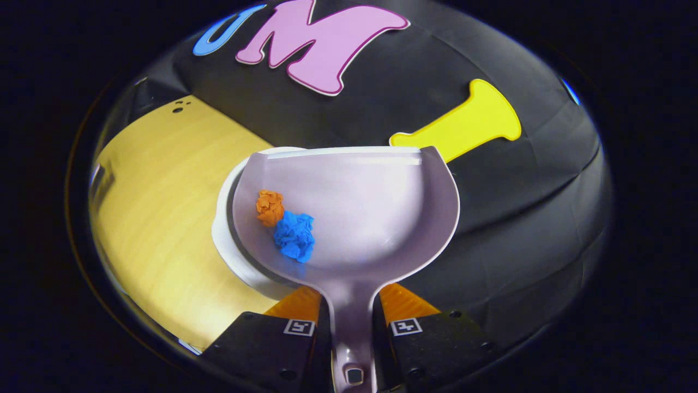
The depth gap between the surface at (340, 322) and the farther surface at (484, 182) is 20.0 cm.
Along the camera's viewing axis, the surface at (313, 181) is 17.4 cm out.
Measured from the camera, the surface at (461, 238) is 39.0 cm away.
The surface at (364, 174) has a depth from the camera of 17.3 cm.
The z-distance from the camera to the surface at (440, 127) is 25.0 cm.
Measured from the camera, the surface at (479, 182) is 28.9 cm away.
The distance from the surface at (340, 322) to the surface at (479, 182) is 36.7 cm.
